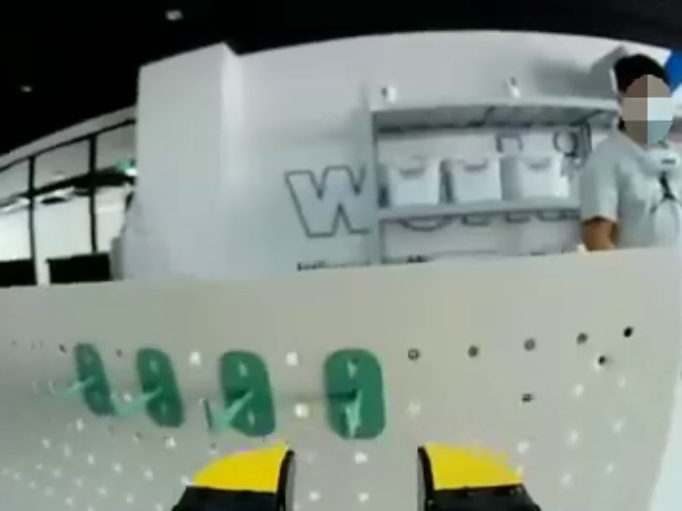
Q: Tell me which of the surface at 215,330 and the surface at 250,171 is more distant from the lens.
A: surface at 250,171
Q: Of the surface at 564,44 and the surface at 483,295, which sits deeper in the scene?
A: surface at 564,44
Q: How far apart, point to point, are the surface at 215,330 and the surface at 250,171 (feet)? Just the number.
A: 8.8
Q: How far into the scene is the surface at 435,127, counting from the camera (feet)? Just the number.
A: 7.8
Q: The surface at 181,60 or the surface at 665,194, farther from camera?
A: surface at 181,60
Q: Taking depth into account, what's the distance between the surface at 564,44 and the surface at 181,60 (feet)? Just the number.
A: 9.1
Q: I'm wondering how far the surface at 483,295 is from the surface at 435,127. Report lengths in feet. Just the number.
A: 7.9
